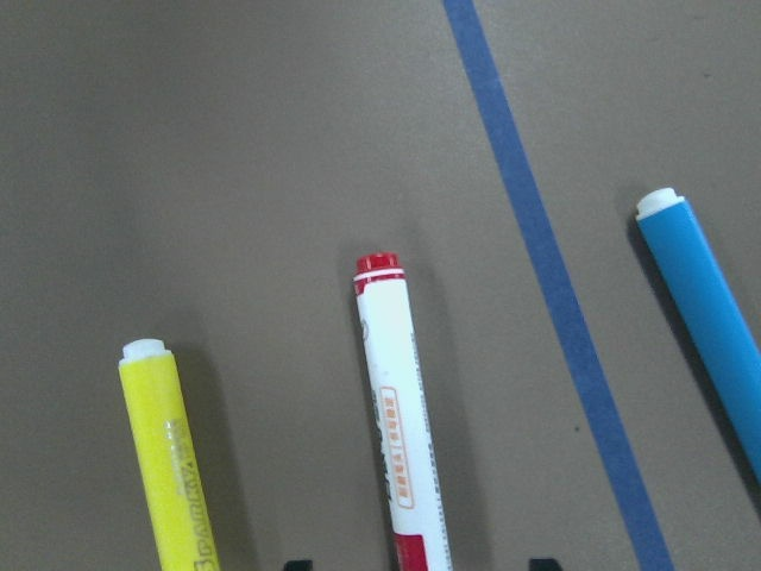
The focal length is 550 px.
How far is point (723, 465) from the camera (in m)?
0.171
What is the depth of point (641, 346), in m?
0.176
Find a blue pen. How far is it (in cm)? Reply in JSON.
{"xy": [708, 308], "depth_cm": 16.6}
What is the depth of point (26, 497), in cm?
16.7
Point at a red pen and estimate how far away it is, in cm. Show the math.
Position in the image: (397, 440)
Edges: (376, 417), (426, 409)
Size in the image = sqrt((426 - 376)^2 + (417 - 409)^2) = 51 px
Real size ≈ 1.5 cm
Distance = focal length * real size / size in the image = 550 * 1.5 / 51 = 16.2 cm
